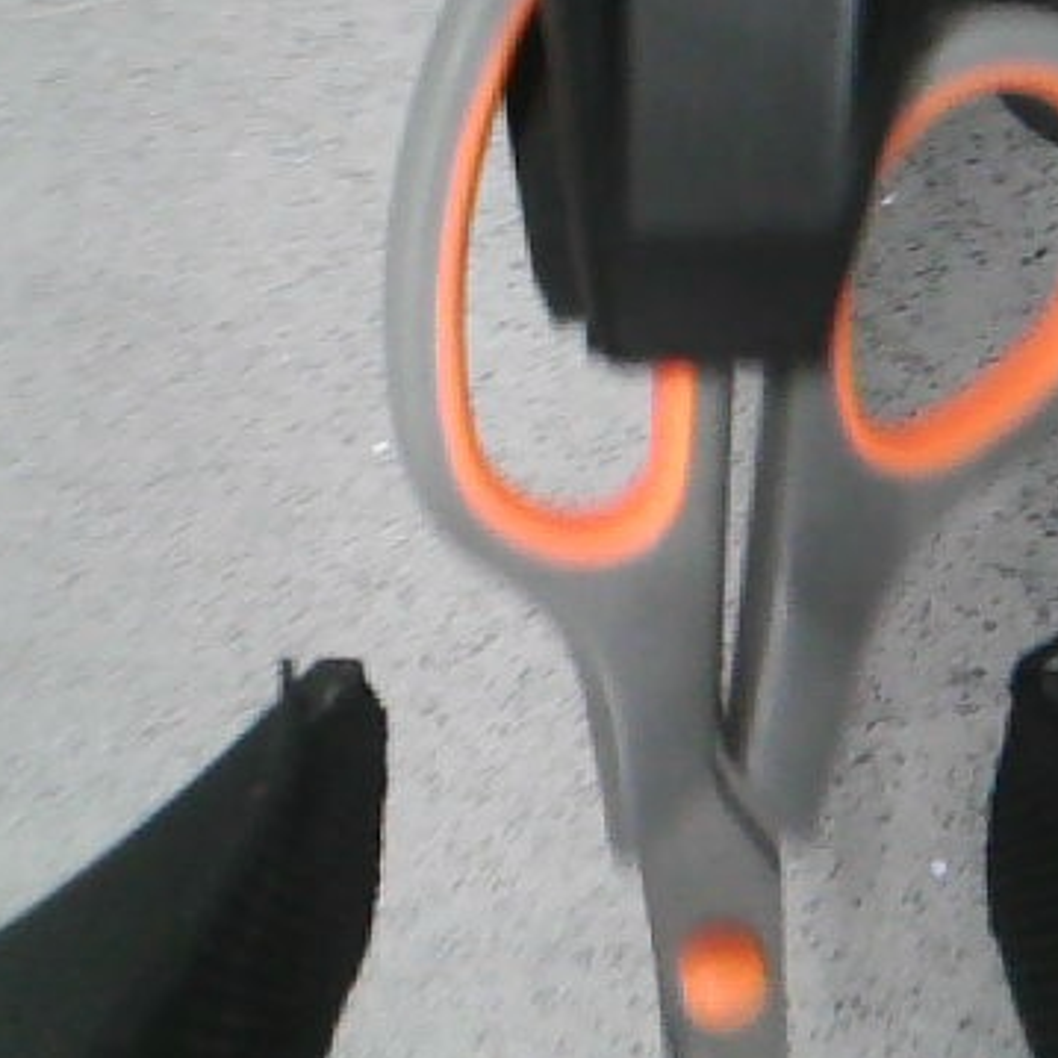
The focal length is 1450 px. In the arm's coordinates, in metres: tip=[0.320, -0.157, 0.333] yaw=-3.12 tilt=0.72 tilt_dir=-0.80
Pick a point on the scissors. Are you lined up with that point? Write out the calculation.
Scissors: pixel (714, 776)
Where the gripper would land if it went straight down: (706, 766)
Error right in the image ≈ -0.002 m
Error up in the image ≈ -0.002 m
Image right, in the arm's axes = (cos(yaw), sin(yaw)) = (cos(-3.12), sin(-3.12)) = (-1.000, -0.022)
Image up, in the arm's axes = (-sin(yaw), cos(yaw)) = (0.022, -1.000)
Move = error right × image right + error up × image up = -0.002 × (-1.000, -0.022) + (-0.002) × (0.022, -1.000) = (0.002, 0.002) m
Goal = tip + move = (0.320, -0.157) + (0.002, 0.002) = (0.322, -0.155) m
Distance to move = √(0.002² + 0.002²) = 0.003 m
Lined up (within 0.02 m)? 0.003 < 0.02, so yes
